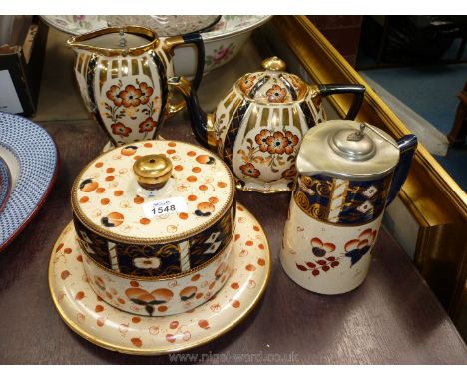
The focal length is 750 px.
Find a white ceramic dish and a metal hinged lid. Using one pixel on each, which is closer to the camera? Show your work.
White ceramic dish: pixel (183, 57), depth ≈ 113.0 cm
Metal hinged lid: pixel (347, 151), depth ≈ 80.1 cm
Depths: 80.1 < 113.0
Answer: metal hinged lid
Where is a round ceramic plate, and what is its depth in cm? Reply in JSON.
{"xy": [161, 328], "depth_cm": 83.7}
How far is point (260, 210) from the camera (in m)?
1.039
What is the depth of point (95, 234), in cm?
77.3
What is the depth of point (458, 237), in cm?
88.5
